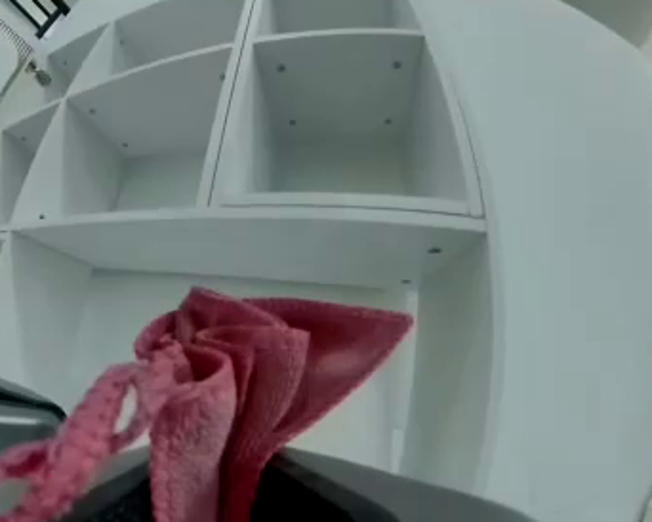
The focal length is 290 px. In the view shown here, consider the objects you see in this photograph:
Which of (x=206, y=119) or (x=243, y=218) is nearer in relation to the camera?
(x=243, y=218)

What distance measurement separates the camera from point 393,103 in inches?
18.87

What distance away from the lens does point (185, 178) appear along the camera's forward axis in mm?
539

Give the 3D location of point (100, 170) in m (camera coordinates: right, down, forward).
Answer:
(-0.463, -0.218, 0.486)

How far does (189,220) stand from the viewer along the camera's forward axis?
0.28 meters

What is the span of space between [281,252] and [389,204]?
144 millimetres

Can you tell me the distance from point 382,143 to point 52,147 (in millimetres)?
618

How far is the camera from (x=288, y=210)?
0.27 metres

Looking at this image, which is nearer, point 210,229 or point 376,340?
point 376,340

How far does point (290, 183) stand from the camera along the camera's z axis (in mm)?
523

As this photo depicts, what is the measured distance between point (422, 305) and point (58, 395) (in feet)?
2.34

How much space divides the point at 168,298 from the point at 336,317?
1.588ft

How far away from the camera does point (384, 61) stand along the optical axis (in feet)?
1.33

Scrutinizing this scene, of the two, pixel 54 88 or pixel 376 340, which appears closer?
pixel 376 340

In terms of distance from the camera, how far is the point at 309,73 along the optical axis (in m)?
0.42

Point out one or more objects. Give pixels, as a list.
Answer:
- cloth (224, 433)

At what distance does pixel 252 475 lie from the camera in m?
0.07

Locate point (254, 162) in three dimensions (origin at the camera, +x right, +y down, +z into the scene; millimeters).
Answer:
(-92, -137, 387)
